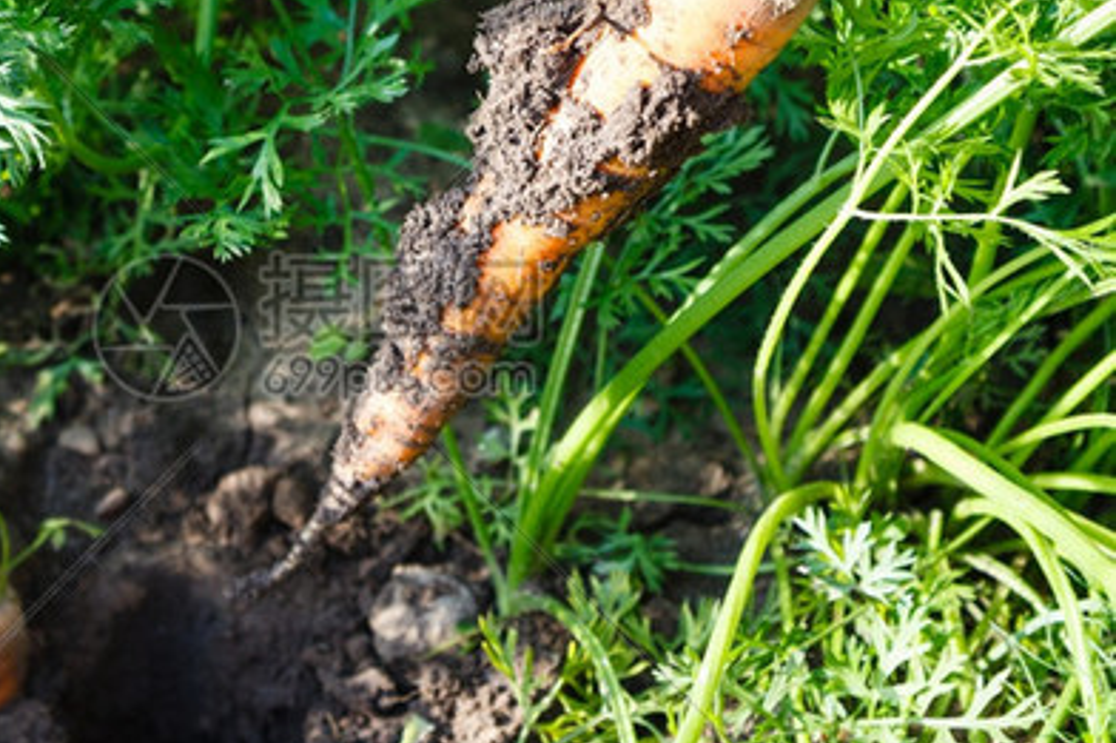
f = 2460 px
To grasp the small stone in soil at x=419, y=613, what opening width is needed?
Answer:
around 2.4 cm
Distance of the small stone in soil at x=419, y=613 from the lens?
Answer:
around 54.9 cm
